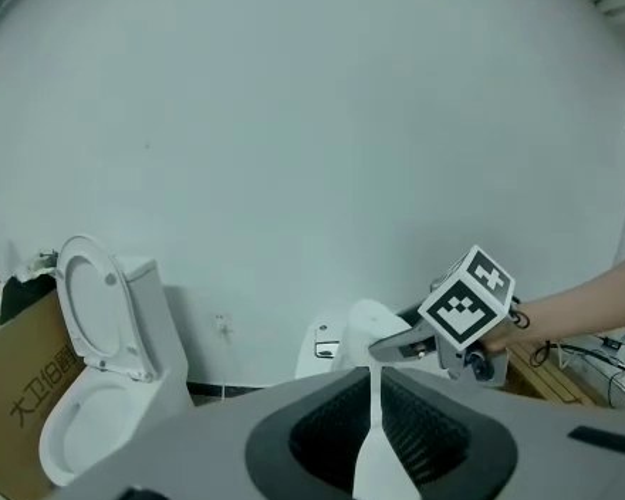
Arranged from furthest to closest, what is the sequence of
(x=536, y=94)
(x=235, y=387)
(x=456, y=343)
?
(x=235, y=387), (x=536, y=94), (x=456, y=343)

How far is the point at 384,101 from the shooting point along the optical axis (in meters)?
0.54

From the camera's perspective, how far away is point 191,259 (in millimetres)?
720

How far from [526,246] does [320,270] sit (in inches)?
34.58

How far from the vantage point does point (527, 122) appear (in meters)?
0.49

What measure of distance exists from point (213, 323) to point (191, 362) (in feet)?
0.92

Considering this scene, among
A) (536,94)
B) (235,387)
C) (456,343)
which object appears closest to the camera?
(456,343)

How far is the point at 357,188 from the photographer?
624mm

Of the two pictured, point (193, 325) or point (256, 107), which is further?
point (193, 325)

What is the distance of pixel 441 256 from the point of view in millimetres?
666

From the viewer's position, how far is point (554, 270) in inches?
25.29

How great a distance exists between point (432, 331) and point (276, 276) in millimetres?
576

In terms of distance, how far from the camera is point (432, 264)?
0.68 metres

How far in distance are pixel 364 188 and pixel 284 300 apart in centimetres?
45.5

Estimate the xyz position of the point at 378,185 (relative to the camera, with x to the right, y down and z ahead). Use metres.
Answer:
(0.193, -0.200, 0.617)

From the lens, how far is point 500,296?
0.15 metres

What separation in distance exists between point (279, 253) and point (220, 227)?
200 millimetres

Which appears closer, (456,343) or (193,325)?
(456,343)

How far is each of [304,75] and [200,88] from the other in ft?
1.03

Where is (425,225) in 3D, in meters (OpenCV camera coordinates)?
(0.367, -0.087, 0.639)

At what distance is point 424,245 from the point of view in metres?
0.66

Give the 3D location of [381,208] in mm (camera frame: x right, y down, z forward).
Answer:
(209, -133, 635)
